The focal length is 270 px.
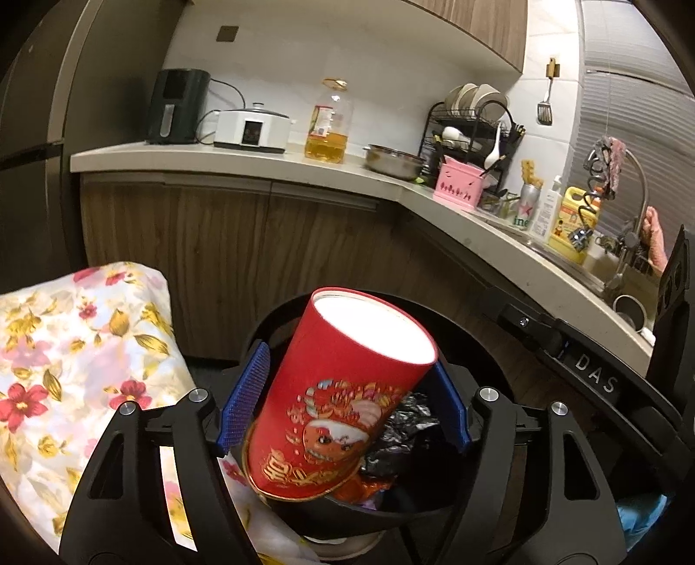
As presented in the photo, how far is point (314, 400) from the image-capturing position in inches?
3.54

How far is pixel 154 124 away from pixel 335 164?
0.700 m

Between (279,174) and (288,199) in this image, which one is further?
(288,199)

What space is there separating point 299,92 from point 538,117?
3.454 feet

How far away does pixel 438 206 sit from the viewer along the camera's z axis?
0.523 meters

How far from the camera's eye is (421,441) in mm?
224

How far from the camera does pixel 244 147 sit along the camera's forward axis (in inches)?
29.64

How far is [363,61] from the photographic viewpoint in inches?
36.93

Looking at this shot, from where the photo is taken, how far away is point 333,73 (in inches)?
37.23

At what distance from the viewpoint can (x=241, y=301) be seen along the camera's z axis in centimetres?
76.7

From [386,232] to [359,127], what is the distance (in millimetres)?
666

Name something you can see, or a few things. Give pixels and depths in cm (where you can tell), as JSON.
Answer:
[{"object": "bin", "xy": [391, 512]}, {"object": "red cup", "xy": [342, 399], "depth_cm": 8.6}]

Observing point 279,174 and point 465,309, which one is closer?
point 465,309

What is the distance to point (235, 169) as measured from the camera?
568 millimetres

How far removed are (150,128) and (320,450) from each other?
107.3 cm

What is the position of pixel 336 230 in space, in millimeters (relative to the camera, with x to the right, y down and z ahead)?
(-21, -129, 733)

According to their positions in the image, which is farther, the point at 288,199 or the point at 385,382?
the point at 288,199

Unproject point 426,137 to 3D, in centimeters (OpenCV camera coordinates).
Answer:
(42.2, -71.5, 118.4)
